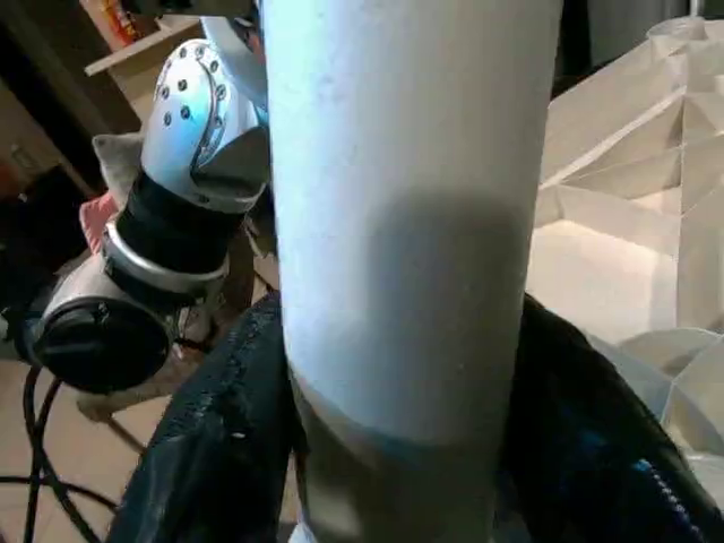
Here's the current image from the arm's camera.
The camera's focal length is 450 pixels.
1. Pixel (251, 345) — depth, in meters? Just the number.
0.078
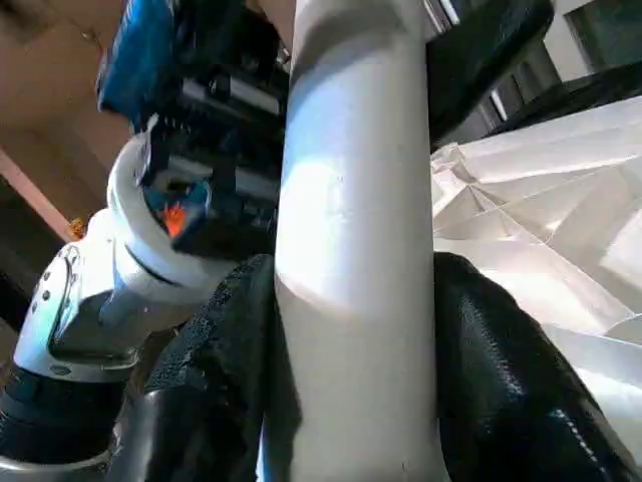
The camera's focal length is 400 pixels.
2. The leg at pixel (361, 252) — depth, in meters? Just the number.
0.086
